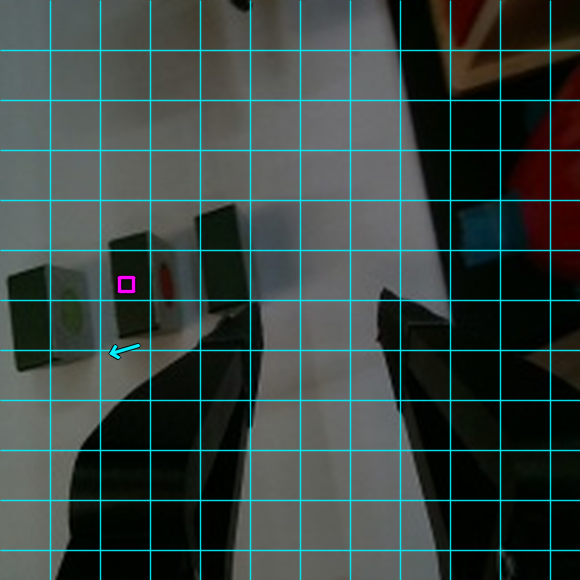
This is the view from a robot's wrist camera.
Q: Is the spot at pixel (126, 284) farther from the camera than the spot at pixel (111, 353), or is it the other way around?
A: the spot at pixel (111, 353)
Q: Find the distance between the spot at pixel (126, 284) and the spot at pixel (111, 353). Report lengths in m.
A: 0.049 m
